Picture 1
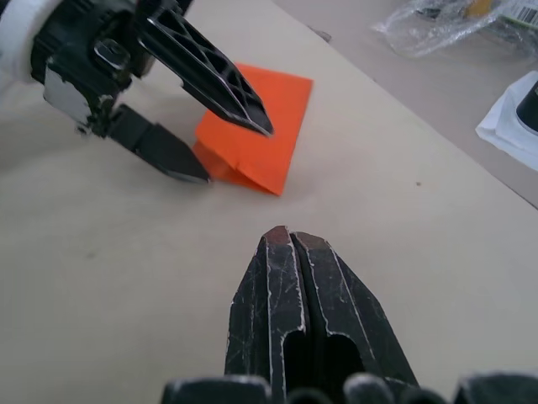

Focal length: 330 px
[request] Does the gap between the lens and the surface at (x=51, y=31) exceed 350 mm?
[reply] no
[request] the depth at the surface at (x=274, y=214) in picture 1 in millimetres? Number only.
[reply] 203
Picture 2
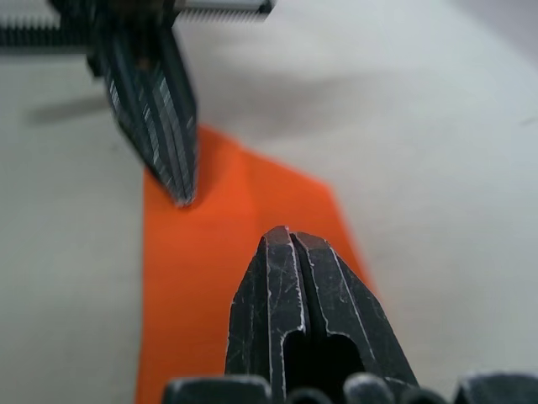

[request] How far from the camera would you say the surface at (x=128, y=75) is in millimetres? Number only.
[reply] 128
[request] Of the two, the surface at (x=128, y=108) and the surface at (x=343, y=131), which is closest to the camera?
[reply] surface at (x=128, y=108)
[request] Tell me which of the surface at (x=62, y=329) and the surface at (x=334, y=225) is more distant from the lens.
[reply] surface at (x=334, y=225)
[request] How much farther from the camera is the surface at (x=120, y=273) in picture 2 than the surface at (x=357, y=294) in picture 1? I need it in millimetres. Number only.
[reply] 44
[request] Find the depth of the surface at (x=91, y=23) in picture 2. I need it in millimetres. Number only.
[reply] 126
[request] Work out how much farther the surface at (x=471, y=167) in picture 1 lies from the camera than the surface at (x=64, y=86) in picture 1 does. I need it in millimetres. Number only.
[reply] 91
